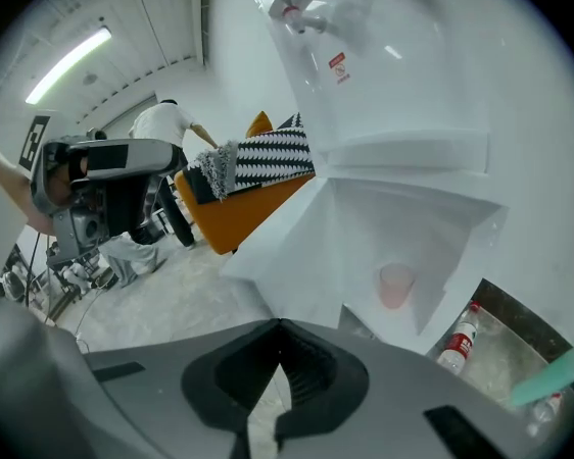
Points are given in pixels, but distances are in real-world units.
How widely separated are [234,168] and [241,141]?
12.1cm

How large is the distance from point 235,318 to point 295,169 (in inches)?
24.46

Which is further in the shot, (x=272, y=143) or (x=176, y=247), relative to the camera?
(x=176, y=247)

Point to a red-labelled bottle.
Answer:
(457, 348)

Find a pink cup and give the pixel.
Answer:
(395, 285)

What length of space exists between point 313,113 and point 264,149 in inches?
13.77

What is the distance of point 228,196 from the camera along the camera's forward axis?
566 millimetres

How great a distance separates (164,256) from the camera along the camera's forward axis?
1344 millimetres

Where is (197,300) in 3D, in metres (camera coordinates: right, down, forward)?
(-0.444, 0.345, 0.650)

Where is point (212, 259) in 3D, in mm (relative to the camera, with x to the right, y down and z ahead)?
(-504, 199, 972)

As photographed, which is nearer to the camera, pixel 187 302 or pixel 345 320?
pixel 345 320

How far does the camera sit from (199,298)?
2.165 feet

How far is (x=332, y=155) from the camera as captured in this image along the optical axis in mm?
242

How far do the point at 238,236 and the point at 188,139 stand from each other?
2.669 m

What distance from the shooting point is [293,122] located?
2.322 ft

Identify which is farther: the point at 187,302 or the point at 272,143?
the point at 187,302

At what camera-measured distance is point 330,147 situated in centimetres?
24.2

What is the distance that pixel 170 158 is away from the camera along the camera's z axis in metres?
0.107

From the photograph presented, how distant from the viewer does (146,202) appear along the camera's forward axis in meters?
0.131
